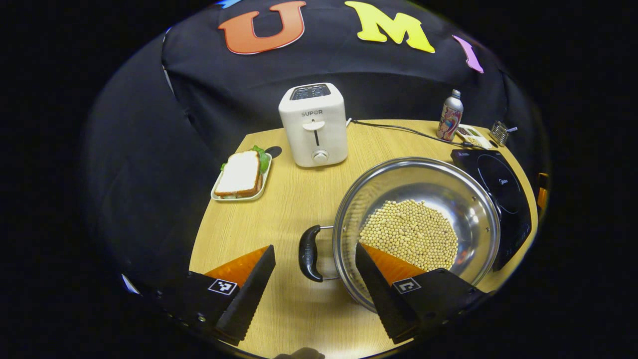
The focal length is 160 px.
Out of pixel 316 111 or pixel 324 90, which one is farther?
pixel 324 90

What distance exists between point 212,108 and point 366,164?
550 millimetres

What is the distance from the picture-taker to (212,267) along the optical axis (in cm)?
20.5

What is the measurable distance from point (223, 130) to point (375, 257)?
635 millimetres

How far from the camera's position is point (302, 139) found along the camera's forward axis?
287 millimetres

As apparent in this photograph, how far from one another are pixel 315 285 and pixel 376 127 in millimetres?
476

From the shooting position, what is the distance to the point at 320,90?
0.30 meters

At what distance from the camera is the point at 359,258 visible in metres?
0.13

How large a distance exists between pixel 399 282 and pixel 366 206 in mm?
161

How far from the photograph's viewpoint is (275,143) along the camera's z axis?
442 mm

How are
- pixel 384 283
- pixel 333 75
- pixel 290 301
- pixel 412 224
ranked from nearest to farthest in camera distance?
pixel 384 283 < pixel 290 301 < pixel 412 224 < pixel 333 75

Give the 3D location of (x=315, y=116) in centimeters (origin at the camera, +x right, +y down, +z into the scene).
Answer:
(-0.5, -12.5, 24.7)

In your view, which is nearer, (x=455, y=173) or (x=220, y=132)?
(x=455, y=173)

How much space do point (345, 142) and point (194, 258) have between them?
41.8cm

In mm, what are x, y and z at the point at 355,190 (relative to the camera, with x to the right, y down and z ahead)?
(47, 13, 202)

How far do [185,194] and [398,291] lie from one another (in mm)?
708

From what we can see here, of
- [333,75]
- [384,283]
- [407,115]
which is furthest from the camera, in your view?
[407,115]

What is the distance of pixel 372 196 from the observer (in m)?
0.23

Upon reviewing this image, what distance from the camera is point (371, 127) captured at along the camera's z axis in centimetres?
44.1

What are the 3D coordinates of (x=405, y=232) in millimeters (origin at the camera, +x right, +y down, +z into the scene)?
(135, 89, 210)

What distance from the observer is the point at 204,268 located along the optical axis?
0.661ft

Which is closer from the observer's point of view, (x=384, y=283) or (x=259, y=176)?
(x=384, y=283)

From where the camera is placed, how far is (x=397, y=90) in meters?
0.40
